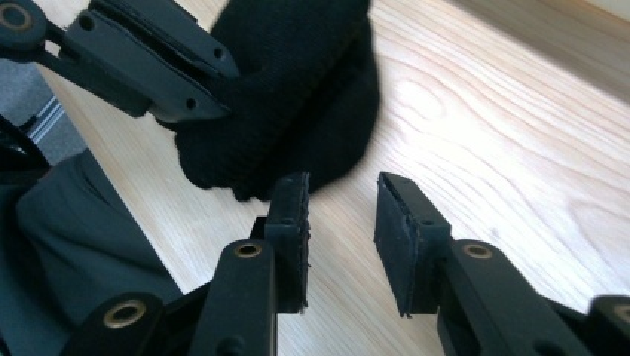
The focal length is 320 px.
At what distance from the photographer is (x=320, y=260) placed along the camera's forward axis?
13.0cm

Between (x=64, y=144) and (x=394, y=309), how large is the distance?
122.5cm

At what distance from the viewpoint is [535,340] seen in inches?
1.76

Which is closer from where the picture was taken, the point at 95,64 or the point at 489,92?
the point at 95,64

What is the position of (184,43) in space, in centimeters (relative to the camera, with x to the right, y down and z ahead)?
(-3.4, -3.5, 8.5)

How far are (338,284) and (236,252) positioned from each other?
0.074 metres

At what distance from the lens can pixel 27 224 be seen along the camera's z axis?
9.46 inches

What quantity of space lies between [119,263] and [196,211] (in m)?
0.105

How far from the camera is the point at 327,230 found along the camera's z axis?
132 millimetres

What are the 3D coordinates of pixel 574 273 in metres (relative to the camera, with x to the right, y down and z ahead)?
(0.085, 0.031, 0.105)

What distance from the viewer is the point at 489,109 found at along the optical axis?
0.405 feet

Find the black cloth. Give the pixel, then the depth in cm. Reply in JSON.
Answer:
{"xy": [297, 95], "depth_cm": 11.2}

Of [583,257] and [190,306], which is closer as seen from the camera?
[190,306]

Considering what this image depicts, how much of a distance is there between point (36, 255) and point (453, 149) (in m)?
0.281

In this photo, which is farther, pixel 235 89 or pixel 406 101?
pixel 406 101

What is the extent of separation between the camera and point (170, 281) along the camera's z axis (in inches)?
7.86

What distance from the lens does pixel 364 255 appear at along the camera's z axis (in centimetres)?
12.5

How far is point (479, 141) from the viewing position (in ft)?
0.400
